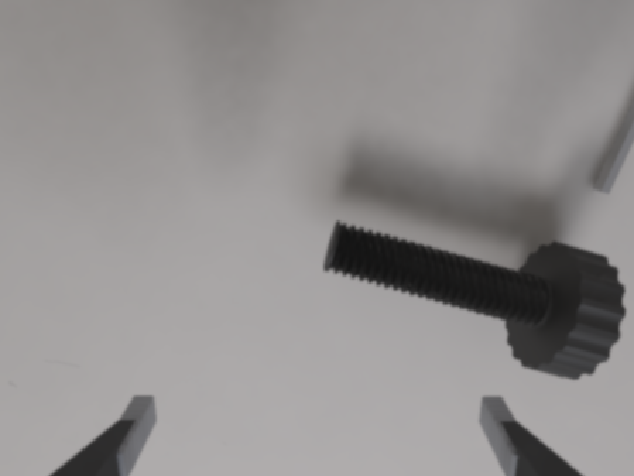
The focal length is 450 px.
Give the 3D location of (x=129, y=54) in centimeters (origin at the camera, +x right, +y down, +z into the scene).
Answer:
(-7.1, -6.9, 17.0)

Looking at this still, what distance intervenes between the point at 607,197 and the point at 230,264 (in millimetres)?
156

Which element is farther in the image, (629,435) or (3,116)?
(629,435)

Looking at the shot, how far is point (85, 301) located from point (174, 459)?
88 mm

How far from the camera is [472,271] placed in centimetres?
16.0

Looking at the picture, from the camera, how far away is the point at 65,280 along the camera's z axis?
0.645 feet

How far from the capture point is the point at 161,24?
167 mm

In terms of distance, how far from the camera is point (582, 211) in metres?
0.182

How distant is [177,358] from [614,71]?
0.213 meters

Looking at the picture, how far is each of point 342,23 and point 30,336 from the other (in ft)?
0.617

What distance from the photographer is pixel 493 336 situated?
0.650 feet

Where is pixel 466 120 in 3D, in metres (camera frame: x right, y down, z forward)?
(0.058, -0.045, 0.173)

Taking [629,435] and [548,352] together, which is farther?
[629,435]

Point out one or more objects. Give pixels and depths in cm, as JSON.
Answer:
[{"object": "bolt", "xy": [548, 304], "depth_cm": 15.9}]

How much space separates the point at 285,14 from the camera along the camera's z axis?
165 mm

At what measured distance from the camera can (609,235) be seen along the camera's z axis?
0.604 ft

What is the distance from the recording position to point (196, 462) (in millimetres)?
221

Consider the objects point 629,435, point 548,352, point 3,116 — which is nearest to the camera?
point 548,352
